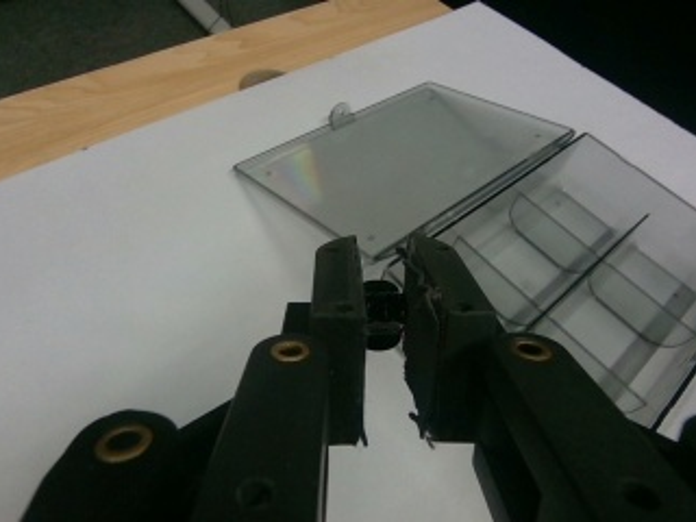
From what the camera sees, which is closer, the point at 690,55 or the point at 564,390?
the point at 564,390

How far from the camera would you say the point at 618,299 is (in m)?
0.283

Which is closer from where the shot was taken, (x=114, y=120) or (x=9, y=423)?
(x=9, y=423)

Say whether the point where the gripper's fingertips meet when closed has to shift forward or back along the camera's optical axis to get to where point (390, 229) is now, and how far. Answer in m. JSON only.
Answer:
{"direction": "forward", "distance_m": 0.132}

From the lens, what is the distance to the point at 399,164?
320 millimetres

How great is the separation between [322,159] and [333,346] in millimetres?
245

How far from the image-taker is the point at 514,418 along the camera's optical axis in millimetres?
64

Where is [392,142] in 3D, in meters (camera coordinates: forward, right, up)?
(0.331, 0.031, 0.083)

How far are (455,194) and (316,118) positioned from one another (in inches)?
5.07

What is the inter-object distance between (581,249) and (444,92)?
16.4 centimetres

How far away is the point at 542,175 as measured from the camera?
0.980 ft

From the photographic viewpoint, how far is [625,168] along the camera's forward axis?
29.0 cm

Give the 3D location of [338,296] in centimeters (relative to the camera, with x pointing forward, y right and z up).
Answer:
(8.4, -0.2, -0.6)

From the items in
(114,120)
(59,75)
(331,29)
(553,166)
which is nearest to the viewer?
(553,166)

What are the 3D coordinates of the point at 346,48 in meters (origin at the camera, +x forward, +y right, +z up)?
(0.430, -0.001, 0.194)

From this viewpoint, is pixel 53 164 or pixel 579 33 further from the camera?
pixel 579 33

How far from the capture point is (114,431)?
6.0 centimetres

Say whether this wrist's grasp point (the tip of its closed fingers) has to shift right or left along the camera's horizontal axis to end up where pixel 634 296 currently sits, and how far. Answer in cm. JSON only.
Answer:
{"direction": "right", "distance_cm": 16.5}

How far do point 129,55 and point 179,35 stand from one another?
177mm

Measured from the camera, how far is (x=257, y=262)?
25.9 cm

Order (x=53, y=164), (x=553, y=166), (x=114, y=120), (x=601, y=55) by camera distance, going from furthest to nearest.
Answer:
1. (x=601, y=55)
2. (x=114, y=120)
3. (x=553, y=166)
4. (x=53, y=164)

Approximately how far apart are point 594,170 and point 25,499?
34.6 cm

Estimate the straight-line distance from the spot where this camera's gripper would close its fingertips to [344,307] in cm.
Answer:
3.3

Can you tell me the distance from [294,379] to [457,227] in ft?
0.651

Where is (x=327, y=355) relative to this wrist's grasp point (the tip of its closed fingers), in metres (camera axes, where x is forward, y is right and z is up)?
(-0.041, -0.010, -0.007)

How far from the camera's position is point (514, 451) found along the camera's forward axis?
66 millimetres

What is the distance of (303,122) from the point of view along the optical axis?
0.332 metres
